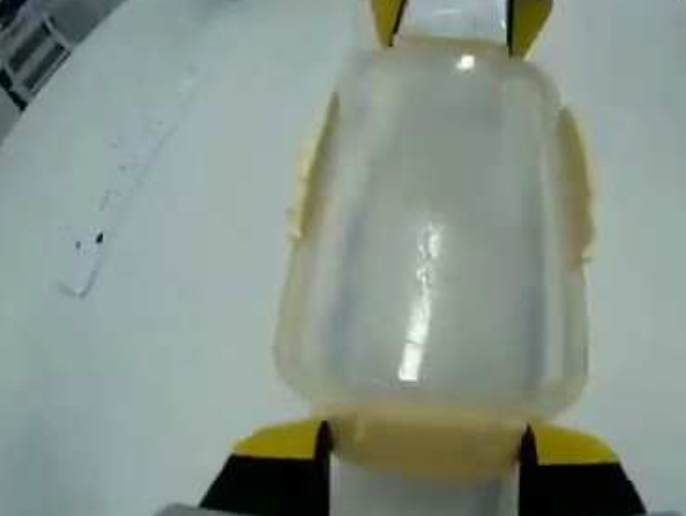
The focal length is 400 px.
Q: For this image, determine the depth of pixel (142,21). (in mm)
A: The distance from the camera to pixel (142,21) is 588 millimetres.
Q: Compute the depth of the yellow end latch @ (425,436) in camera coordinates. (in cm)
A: The estimated depth of the yellow end latch @ (425,436) from the camera is 10.6 centimetres.
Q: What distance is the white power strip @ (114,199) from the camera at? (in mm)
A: From the viewpoint of this photo, the white power strip @ (114,199) is 330 millimetres away.
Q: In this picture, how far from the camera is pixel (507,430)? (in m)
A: Pixel (507,430) lies at roughly 0.100 metres from the camera.
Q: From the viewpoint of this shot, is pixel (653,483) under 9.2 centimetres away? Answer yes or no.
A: no
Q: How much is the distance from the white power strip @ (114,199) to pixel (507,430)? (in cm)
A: A straight line from the white power strip @ (114,199) to pixel (507,430) would be 36.7 centimetres long.
